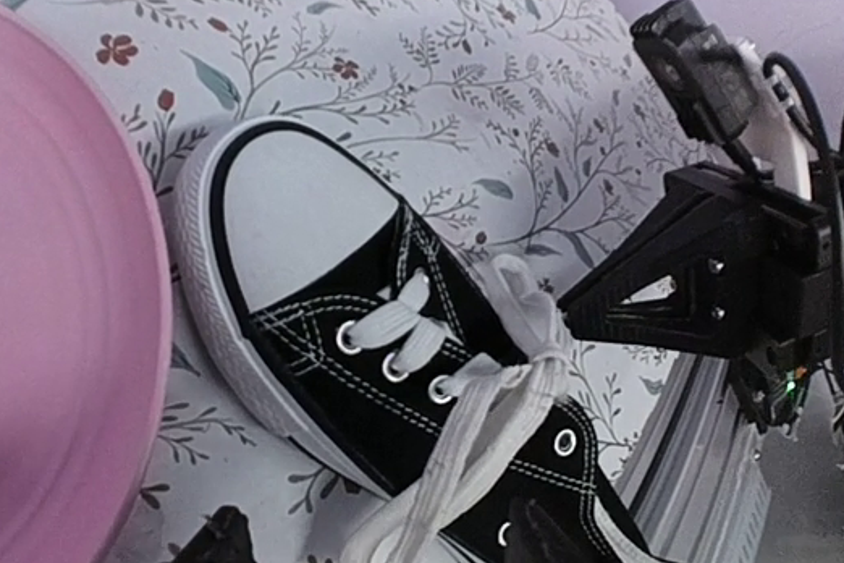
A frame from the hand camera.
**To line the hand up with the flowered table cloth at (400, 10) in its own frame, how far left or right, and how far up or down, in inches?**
Go 0.4 inches right and 3.4 inches up.

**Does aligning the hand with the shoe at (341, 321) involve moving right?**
no

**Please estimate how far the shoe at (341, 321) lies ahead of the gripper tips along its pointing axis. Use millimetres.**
Looks like 62 millimetres.

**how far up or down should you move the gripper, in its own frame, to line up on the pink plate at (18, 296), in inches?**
Go 0.8 inches up.

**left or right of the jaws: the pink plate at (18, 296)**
Pretty sure it's left.

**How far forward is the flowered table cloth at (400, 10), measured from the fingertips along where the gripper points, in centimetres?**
Approx. 25.5 centimetres.

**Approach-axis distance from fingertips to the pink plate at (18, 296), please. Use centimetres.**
About 4.9 centimetres along the axis.

